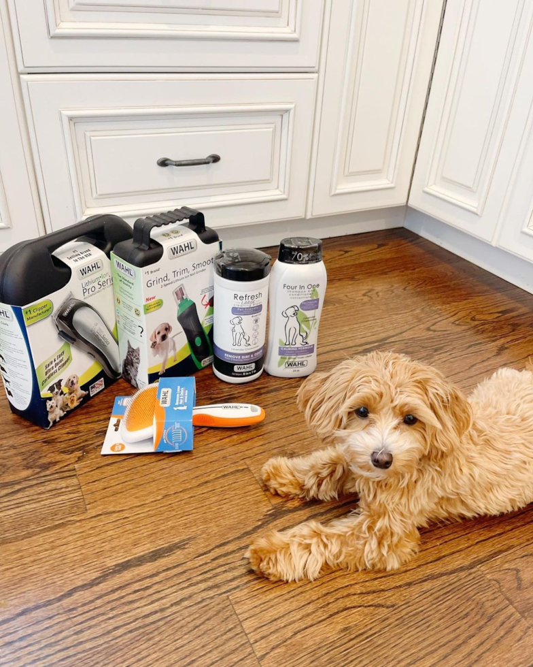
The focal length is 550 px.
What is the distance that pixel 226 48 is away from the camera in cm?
126

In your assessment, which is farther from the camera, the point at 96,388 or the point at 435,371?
the point at 96,388

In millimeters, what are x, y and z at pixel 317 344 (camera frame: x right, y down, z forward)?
(116, 25, 1245)

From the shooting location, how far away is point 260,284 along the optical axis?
3.31 ft

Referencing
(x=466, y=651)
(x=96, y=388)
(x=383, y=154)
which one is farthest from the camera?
(x=383, y=154)

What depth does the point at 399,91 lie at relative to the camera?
1.54 m

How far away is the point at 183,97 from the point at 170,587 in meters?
1.03

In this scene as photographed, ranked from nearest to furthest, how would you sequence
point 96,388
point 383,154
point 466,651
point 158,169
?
1. point 466,651
2. point 96,388
3. point 158,169
4. point 383,154

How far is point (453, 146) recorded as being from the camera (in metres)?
1.53

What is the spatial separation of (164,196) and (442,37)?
89 cm

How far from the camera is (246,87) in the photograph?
1.33 metres

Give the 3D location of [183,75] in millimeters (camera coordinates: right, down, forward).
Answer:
(-189, -587, 1249)

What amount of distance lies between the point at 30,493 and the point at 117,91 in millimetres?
850

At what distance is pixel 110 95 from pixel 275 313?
61cm

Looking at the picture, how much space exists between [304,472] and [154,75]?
0.92 metres

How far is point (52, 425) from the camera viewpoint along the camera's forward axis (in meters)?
0.97

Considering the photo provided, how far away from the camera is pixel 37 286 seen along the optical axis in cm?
87

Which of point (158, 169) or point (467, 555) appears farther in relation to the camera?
point (158, 169)

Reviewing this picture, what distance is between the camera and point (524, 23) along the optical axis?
4.21ft

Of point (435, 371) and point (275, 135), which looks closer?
point (435, 371)

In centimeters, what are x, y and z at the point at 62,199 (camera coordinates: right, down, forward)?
(-46, -30, 124)

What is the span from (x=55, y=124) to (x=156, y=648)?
3.33 feet

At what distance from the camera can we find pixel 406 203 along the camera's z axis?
1.73 m
